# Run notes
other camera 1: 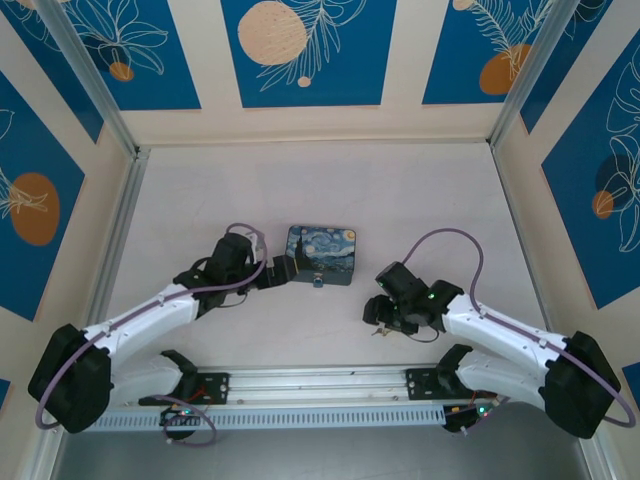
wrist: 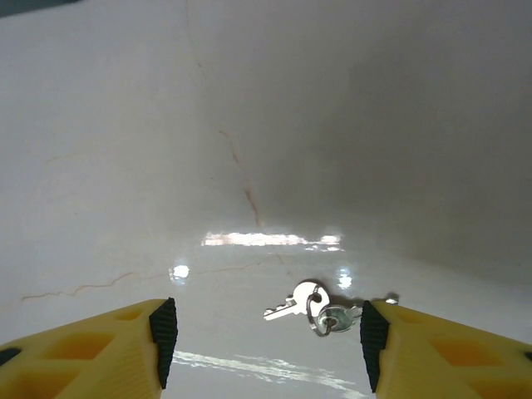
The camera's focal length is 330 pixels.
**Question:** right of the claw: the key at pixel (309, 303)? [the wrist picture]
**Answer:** Yes

